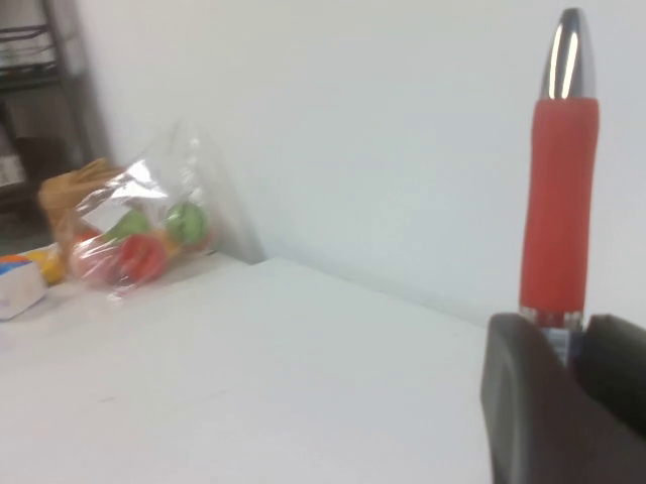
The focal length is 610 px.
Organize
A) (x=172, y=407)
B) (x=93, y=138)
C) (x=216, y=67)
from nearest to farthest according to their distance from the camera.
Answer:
1. (x=172, y=407)
2. (x=216, y=67)
3. (x=93, y=138)

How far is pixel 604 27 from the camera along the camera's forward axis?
0.409 m

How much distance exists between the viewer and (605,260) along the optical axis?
45.3cm

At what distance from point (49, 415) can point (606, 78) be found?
0.497 metres

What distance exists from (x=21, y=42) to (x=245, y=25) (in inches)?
27.35

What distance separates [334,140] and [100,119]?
74.3 centimetres

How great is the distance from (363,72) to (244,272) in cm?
33.1

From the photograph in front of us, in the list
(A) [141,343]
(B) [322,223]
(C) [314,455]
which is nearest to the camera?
(C) [314,455]

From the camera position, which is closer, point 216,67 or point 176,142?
point 216,67

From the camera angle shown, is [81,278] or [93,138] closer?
[81,278]

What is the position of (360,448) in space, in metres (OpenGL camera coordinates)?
(0.031, -0.133, -0.409)

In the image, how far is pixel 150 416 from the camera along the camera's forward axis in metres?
0.485

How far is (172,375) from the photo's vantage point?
1.805 feet

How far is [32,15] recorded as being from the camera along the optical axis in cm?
120.5

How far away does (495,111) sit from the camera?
49.7 cm

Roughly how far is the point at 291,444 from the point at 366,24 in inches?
15.33

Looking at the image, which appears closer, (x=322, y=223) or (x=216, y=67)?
(x=322, y=223)

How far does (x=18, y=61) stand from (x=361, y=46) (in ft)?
2.971

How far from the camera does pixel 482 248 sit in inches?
21.47

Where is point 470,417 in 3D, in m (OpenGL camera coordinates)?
(0.108, -0.118, -0.427)

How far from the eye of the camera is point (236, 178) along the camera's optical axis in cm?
87.0

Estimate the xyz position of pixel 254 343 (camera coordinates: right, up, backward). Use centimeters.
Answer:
(-5.9, -9.2, -59.2)

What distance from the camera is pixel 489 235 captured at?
536mm
